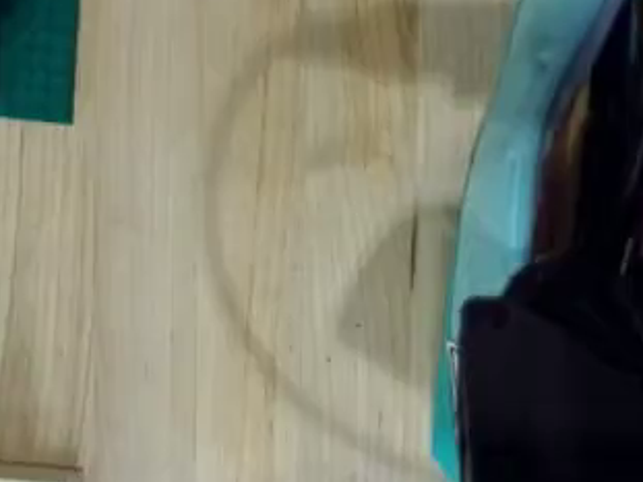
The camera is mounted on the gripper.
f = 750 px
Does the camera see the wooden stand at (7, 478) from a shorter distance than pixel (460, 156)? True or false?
False
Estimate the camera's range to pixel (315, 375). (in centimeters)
That's 32.1 centimeters.
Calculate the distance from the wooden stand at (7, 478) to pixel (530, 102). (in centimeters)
Looks like 27.8 centimeters.
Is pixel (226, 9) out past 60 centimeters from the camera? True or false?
False
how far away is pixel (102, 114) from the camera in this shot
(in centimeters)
Around 33.3 centimeters.
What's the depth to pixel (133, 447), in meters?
Its depth is about 0.347 meters.
